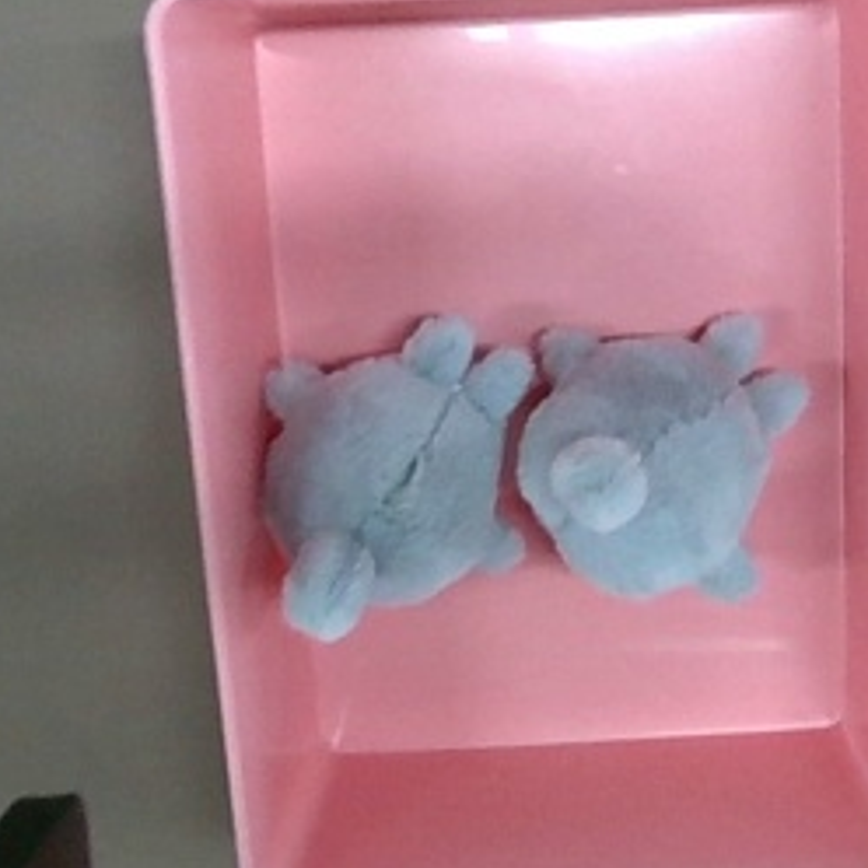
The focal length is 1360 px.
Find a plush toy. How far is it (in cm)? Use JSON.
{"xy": [386, 446], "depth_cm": 47.4}
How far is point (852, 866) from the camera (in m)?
0.483
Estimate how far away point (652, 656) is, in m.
0.564
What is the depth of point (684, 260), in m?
0.528
